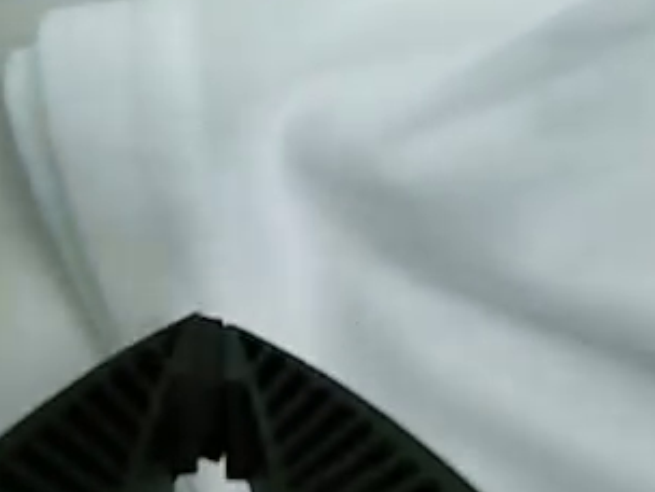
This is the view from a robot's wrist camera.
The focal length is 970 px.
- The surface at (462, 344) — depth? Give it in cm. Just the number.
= 16.5
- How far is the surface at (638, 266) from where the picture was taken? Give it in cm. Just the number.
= 15.9
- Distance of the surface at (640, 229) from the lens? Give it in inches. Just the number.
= 6.2
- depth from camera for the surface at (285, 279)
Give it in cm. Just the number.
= 15.1
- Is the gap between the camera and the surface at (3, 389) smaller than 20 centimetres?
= yes
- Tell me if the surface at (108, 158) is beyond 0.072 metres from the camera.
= yes
